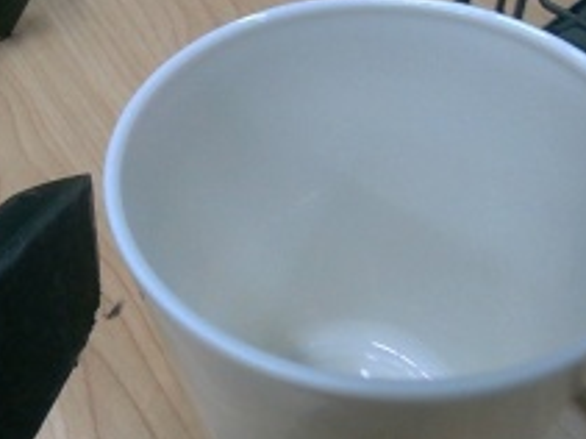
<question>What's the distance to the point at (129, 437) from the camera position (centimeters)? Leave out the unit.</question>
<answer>15.8</answer>
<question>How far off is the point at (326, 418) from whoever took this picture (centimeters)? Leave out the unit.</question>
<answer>6.3</answer>
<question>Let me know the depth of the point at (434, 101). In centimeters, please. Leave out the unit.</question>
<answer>11.2</answer>
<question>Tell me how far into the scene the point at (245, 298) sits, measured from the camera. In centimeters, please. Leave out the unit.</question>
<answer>12.8</answer>
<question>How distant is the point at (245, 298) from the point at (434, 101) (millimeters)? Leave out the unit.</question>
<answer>55</answer>
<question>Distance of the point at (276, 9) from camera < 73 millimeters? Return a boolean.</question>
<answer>False</answer>
